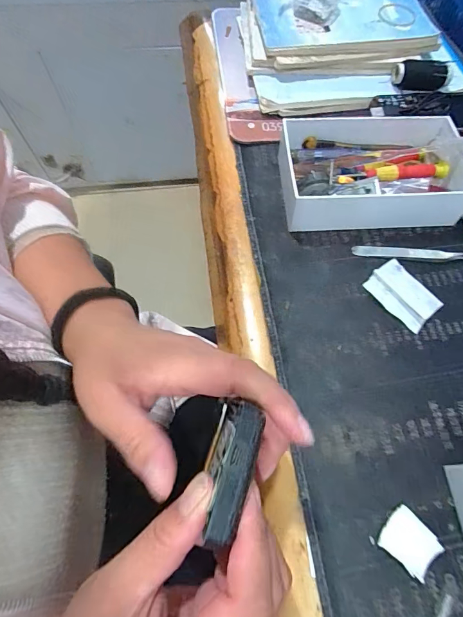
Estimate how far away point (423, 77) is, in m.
0.422
